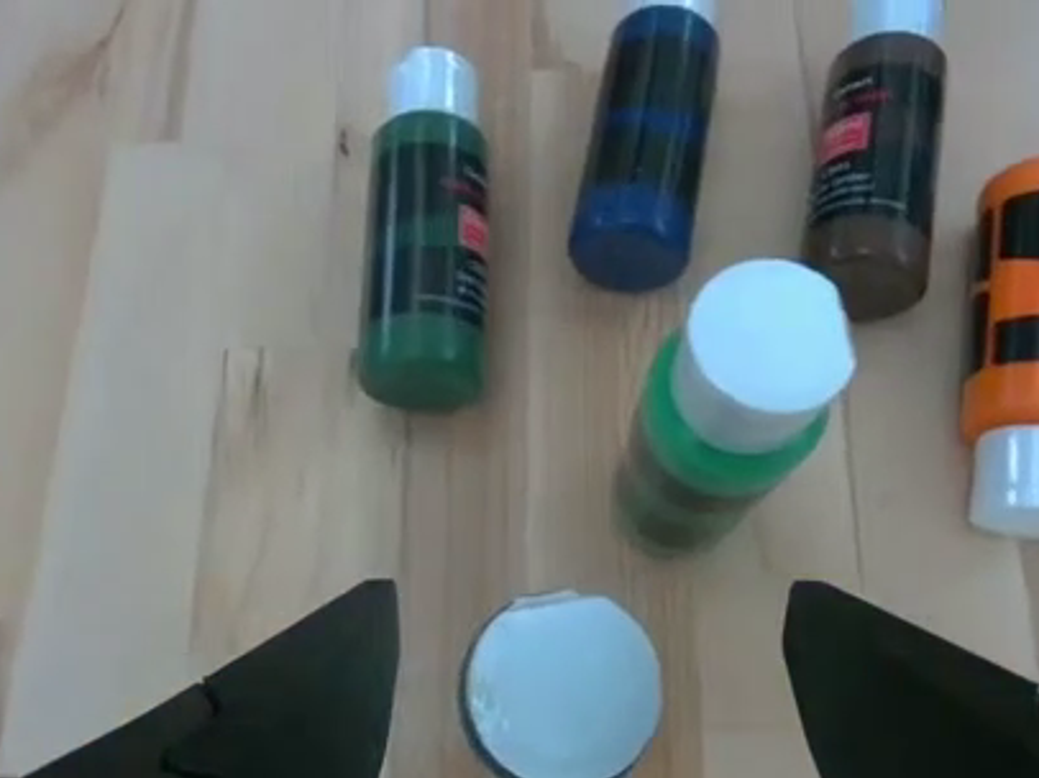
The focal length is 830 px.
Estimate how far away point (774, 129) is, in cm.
26.1
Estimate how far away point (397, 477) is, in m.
0.23
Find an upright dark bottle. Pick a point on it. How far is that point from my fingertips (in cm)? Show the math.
Where the fingertips would meet: pixel (611, 613), depth ~ 11.0 cm
Upright dark bottle: pixel (559, 697), depth ~ 11.3 cm
Ahead = object depth - fingertip depth = 11.3 - 11.0 = 0.3 cm
Right of the fingertips ~ -0.7 cm
Down from the fingertips ~ 1.2 cm
Straight-line distance = sqrt(ahead**2 + right**2 + down**2) = sqrt(0.3**2 + (-0.7)**2 + 1.2**2) = 1.4 cm
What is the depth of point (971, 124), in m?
0.26
